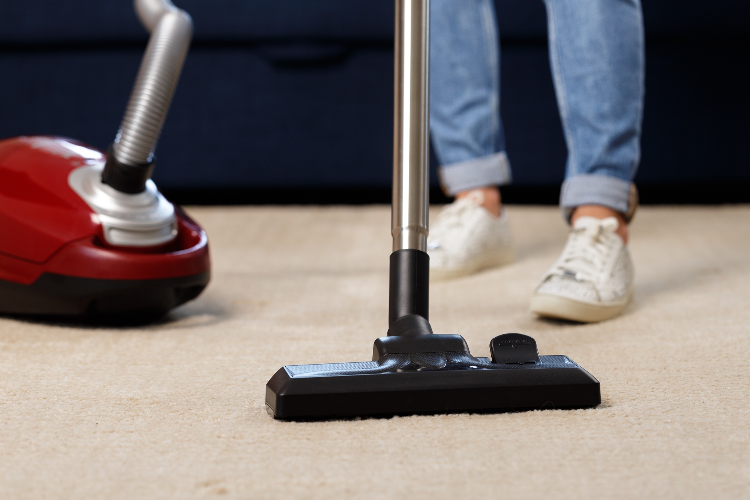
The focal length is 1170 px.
[INFO] depth reading for the black hose cuff at (126, 175): 1.2 m
[INFO] the shoelace at (586, 251) depth from viewpoint: 1.3 m
[INFO] point-to-point distance the white sneaker at (587, 275)–the vacuum floor nozzle at (432, 380): 0.4 m
[INFO] sensor-to-rolled jean cuff at (474, 173) distance: 1.6 m
[INFO] viewer distance to the white sneaker at (587, 275): 1.3 m
[INFO] lens-to-point (657, 21) distance: 2.1 m
[INFO] farther from lens, the sneaker sole at (574, 308) or the vacuum floor nozzle at (432, 380): the sneaker sole
